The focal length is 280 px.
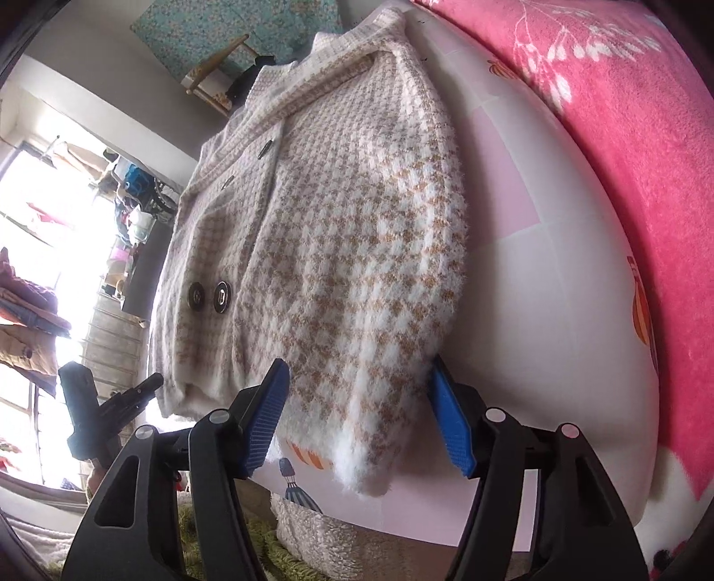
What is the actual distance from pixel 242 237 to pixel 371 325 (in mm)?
168

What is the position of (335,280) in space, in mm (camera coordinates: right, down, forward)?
(-12, -9, 170)

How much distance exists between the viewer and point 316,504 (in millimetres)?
146

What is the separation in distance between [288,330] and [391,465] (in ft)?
0.332

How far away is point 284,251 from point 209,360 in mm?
129

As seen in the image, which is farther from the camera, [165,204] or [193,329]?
[165,204]

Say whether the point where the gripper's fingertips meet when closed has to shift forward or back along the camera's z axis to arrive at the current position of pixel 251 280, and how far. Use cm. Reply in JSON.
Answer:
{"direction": "forward", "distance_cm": 7.0}

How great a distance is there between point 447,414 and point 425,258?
76 millimetres

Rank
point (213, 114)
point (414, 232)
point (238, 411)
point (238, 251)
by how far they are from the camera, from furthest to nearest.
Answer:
point (213, 114) > point (238, 251) > point (414, 232) > point (238, 411)

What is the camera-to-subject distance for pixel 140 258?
118.5 centimetres

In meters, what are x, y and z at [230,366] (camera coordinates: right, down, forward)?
(-0.103, 0.058, 0.206)

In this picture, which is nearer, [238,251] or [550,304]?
[550,304]

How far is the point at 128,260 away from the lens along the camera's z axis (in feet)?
3.966

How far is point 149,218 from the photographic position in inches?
49.88

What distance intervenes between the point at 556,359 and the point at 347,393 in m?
0.104

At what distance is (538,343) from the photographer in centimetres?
9.8

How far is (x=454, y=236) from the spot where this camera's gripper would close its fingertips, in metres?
0.082

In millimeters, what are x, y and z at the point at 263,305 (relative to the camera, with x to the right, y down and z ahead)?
(-65, 8, 191)

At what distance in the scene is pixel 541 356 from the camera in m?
0.095

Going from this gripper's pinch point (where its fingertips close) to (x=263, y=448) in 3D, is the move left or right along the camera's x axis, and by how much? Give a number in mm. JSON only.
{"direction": "left", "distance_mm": 32}

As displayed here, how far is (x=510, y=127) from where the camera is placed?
123mm

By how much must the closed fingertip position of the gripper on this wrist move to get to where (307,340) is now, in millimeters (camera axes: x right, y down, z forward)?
(-29, -9, 34)

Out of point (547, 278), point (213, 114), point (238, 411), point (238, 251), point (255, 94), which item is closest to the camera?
point (238, 411)

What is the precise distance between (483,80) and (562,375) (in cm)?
19.8

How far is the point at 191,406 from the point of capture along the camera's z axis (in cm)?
24.1

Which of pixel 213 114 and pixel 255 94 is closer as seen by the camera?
pixel 255 94

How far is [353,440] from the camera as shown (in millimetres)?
118
